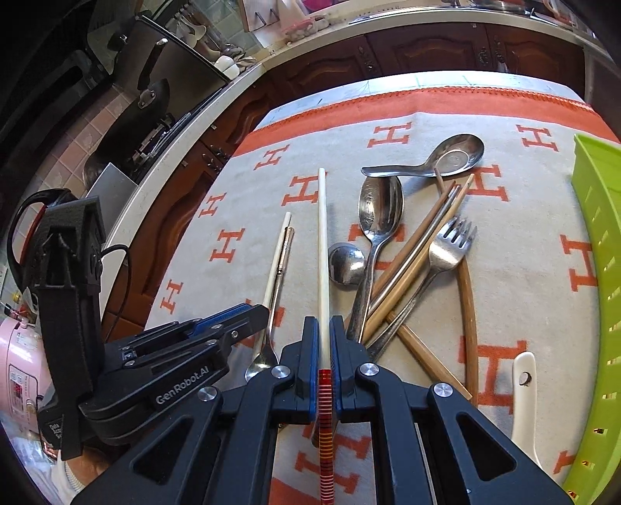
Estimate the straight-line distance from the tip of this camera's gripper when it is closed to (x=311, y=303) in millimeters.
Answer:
65

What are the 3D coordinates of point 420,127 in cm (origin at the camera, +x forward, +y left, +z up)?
(24.3, -12.3, 16.8)

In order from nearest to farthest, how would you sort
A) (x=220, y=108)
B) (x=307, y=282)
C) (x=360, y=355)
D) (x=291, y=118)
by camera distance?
(x=360, y=355)
(x=307, y=282)
(x=291, y=118)
(x=220, y=108)

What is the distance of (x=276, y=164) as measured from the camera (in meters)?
0.34

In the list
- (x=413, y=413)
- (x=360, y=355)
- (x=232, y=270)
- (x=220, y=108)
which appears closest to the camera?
(x=413, y=413)

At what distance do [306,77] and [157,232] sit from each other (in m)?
0.81

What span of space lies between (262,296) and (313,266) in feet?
0.19

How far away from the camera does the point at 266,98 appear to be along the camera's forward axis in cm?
78.1

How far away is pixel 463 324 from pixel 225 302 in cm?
22.7

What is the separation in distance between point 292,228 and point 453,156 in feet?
0.61

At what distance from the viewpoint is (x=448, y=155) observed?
20.0 cm

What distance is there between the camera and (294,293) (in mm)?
207

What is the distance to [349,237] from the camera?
0.21 meters

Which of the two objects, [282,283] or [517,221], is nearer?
[517,221]

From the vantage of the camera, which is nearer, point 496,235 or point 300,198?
point 496,235

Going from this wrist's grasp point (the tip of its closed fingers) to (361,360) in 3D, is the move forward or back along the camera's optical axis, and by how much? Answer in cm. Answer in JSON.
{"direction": "back", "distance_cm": 4.2}

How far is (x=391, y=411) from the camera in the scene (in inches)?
2.24

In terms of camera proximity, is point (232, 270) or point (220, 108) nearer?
point (232, 270)

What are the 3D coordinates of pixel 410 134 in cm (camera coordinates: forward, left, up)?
(24.4, -10.8, 15.4)

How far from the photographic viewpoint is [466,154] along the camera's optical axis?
191mm

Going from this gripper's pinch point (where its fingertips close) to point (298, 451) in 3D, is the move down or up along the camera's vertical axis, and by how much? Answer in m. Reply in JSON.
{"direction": "down", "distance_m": 0.108}

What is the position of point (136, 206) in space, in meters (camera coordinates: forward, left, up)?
(0.414, 0.425, 0.129)

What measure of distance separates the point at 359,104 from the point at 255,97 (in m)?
0.62

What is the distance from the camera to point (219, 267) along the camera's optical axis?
27.8 centimetres

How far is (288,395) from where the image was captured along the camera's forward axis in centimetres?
7.0

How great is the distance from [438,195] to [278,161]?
10.12 inches

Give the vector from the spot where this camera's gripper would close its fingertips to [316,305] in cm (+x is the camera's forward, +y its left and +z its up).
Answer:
(6.1, 0.5, 0.1)
